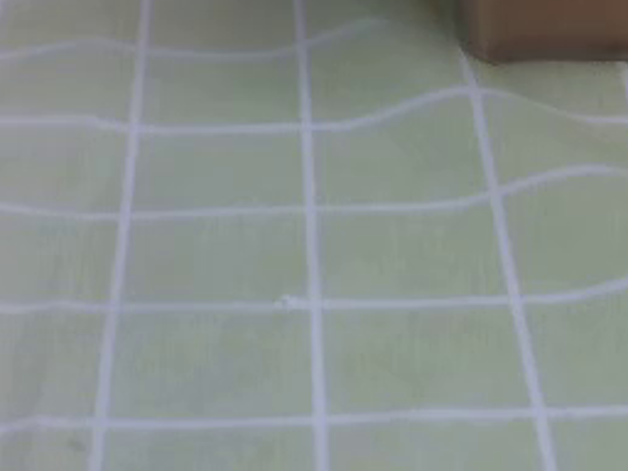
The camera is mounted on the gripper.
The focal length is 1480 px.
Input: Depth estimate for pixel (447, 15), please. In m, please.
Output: 0.461 meters
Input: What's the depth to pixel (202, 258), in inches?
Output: 14.5 inches
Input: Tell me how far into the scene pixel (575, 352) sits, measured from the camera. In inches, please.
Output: 13.2 inches
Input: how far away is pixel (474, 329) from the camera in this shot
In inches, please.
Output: 13.5 inches
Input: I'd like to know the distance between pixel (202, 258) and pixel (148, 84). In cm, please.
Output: 8.6 centimeters
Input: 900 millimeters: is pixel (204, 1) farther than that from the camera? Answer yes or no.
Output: no
